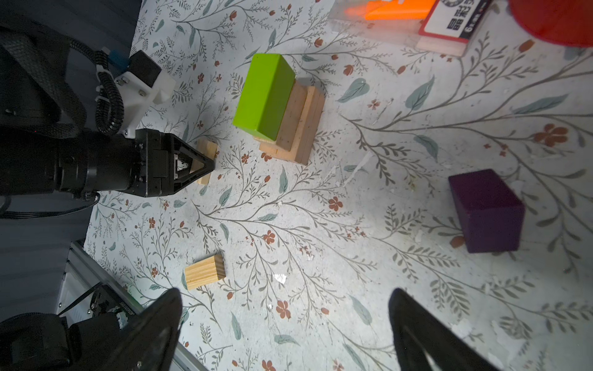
**Question:** If you rotated this photo by 180 degrees, would the lime green block located at (270, 75) be the lower of the two, compared with the purple block located at (491, 210)?
(a) no
(b) yes
**Answer:** b

**Question:** If the purple block located at (491, 210) slid steadily rightward across the picture while the lime green block located at (270, 75) stayed put, would their side-to-side gap shrink at first?
(a) yes
(b) no
**Answer:** b

**Question:** Scanning the photo from the right edge inward, does the lime green block located at (270, 75) show up earlier than the purple block located at (491, 210)?
(a) no
(b) yes
**Answer:** a

**Question:** Seen from the wrist camera, should the robot steer its gripper right or left to retreat from the tan block located at (204, 272)?
(a) right
(b) left
**Answer:** a

**Question:** Does the tan block located at (204, 272) miss out on being the less distant of it and the purple block located at (491, 210) from the lens?
(a) no
(b) yes
**Answer:** b

**Question:** Once the picture is rotated 180 degrees, which would have the larger top-origin y pixel value, the lime green block located at (270, 75) or the tan block located at (204, 272)?
(a) the tan block
(b) the lime green block
**Answer:** b

